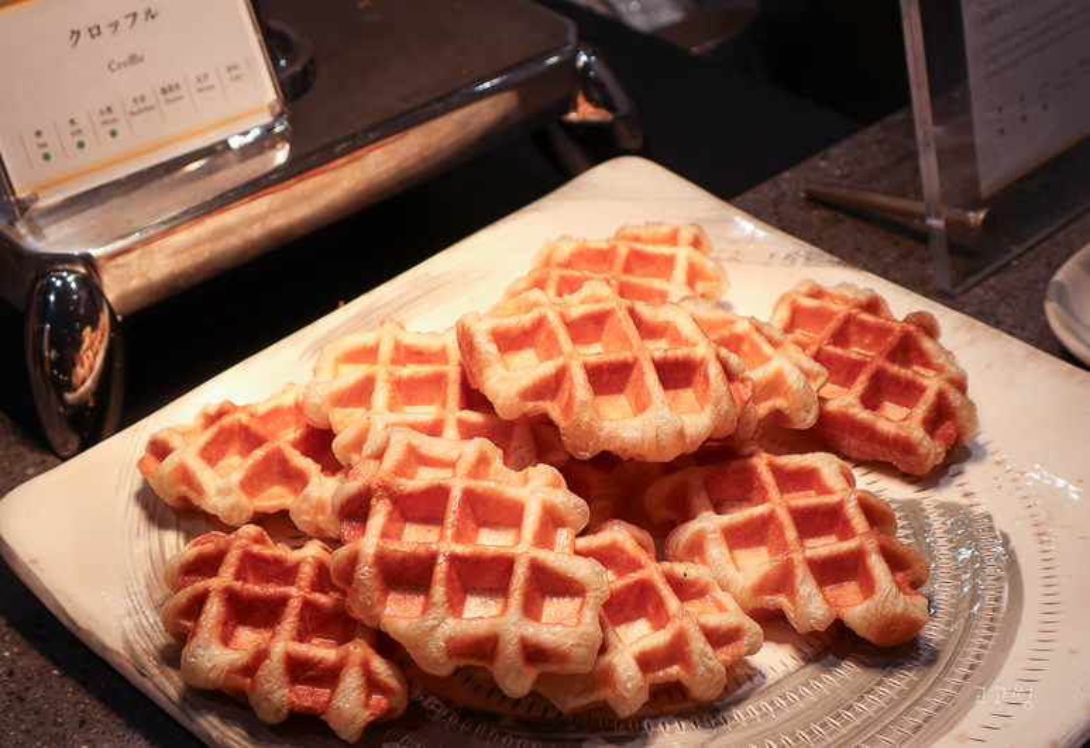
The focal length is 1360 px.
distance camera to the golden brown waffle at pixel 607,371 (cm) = 43.0
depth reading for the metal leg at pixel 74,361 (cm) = 50.4
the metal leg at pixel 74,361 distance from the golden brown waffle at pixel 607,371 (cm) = 20.7
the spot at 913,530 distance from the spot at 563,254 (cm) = 16.3
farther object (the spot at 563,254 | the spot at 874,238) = spot at 874,238
